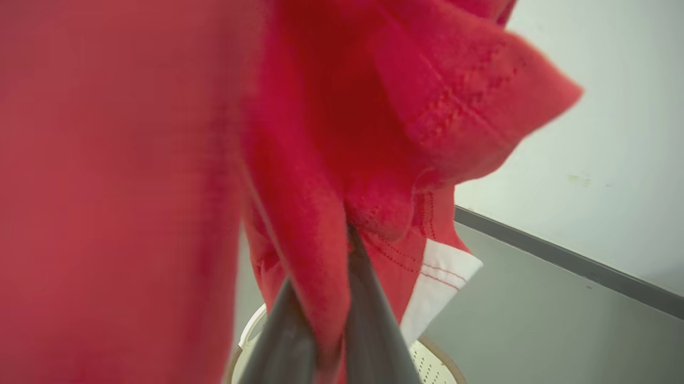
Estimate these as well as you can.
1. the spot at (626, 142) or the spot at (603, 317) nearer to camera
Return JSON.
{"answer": "spot at (626, 142)"}
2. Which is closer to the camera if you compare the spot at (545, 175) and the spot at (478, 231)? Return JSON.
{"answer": "spot at (545, 175)"}
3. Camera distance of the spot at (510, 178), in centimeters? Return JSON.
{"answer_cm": 51.2}
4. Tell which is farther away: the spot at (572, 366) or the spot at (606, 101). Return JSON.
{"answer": "spot at (572, 366)"}
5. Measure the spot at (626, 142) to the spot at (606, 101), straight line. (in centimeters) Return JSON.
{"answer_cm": 6.5}
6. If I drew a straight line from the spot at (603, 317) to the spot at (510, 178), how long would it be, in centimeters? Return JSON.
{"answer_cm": 30.5}
